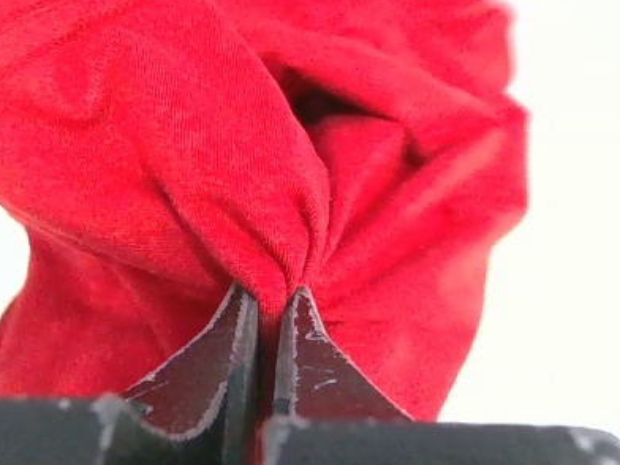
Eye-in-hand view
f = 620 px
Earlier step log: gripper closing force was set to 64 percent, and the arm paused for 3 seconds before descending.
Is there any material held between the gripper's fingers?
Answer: Yes, there is.
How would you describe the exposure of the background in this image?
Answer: The background is very bright and appears almost entirely washed out to white.
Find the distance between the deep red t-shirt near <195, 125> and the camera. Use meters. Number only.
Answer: 0.135
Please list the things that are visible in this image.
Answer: Red fabric, dark gripper jaws, white background
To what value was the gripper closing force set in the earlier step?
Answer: 64 percent
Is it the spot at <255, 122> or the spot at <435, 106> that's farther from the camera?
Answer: spot at <435, 106>
